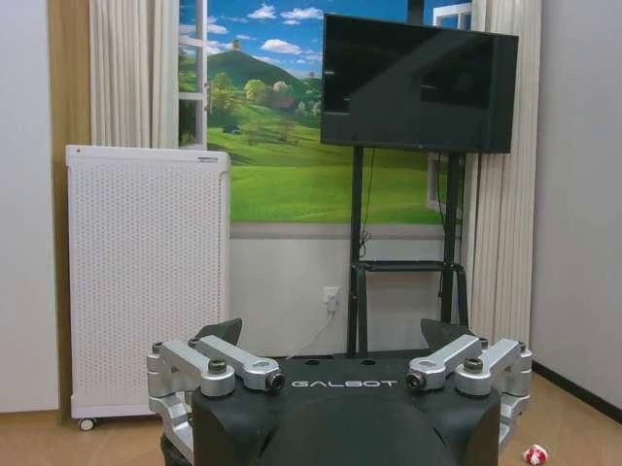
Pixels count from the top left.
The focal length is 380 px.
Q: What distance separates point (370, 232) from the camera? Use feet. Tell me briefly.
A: Approximately 6.6 feet.
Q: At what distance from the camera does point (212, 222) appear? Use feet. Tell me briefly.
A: 4.6 feet.
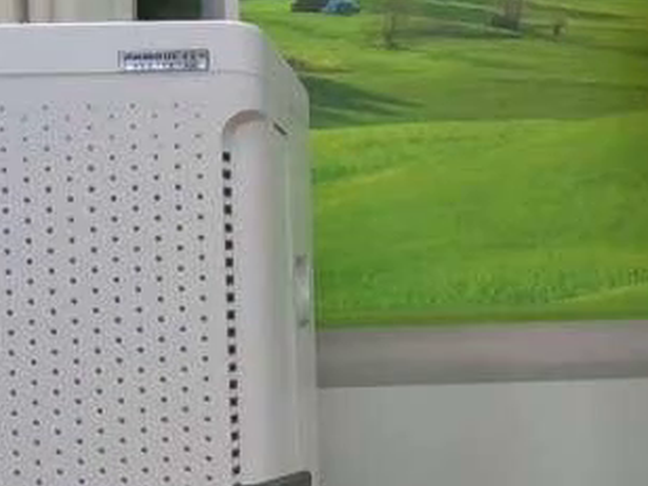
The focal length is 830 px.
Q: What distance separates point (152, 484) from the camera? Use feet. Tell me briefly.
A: Approximately 2.2 feet.
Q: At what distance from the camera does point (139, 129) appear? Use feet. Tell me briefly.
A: 2.2 feet.
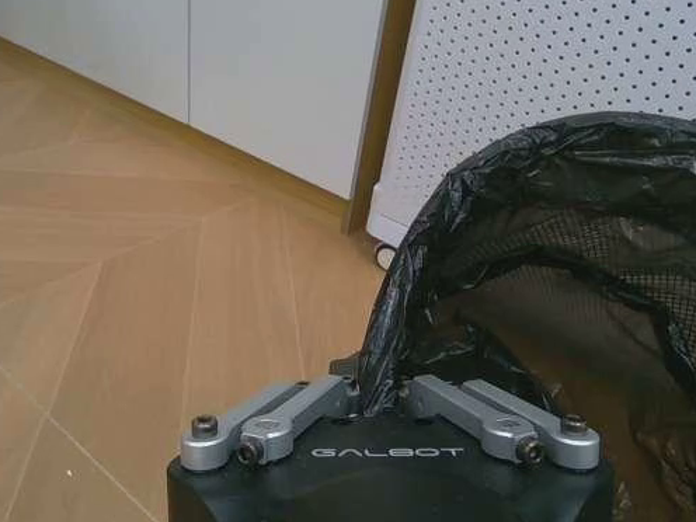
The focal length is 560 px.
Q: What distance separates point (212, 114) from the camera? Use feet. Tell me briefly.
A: Approximately 3.4 feet.
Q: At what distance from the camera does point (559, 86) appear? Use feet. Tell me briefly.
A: 2.1 feet.
